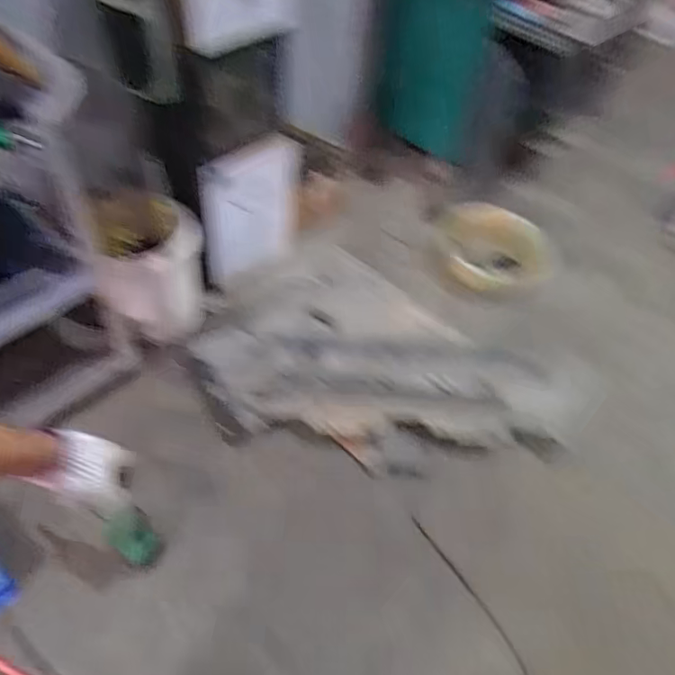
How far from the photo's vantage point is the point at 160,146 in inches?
57.96

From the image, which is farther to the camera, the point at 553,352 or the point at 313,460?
the point at 553,352

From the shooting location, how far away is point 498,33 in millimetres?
1929

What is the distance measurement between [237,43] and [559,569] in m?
1.851

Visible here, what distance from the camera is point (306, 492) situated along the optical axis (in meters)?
1.549

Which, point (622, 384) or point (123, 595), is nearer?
point (123, 595)

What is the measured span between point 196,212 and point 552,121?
1.809m

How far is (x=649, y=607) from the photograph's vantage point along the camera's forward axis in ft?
5.549

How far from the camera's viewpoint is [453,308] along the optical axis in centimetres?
195.1

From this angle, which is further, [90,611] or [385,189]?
[385,189]

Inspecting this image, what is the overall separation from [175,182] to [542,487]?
147.4 centimetres

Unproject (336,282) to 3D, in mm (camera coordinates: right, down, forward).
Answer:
(-5, -191, 1900)

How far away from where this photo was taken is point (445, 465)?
6.029ft

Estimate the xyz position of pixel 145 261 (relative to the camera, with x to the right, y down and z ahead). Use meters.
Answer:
(-0.512, -0.203, 1.470)

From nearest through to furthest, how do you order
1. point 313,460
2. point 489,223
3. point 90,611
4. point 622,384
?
point 90,611 < point 313,460 < point 622,384 < point 489,223

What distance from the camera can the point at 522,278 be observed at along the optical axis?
78.71 inches

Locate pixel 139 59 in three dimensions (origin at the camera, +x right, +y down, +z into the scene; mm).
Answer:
(-449, -628, 1248)

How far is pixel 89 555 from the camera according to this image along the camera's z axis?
1.374 meters

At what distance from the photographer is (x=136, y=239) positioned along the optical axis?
5.262 ft

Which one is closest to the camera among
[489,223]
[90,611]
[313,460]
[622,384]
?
[90,611]

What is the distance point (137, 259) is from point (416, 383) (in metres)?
0.879

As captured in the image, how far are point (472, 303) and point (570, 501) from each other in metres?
0.724

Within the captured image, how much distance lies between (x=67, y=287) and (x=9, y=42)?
0.523m
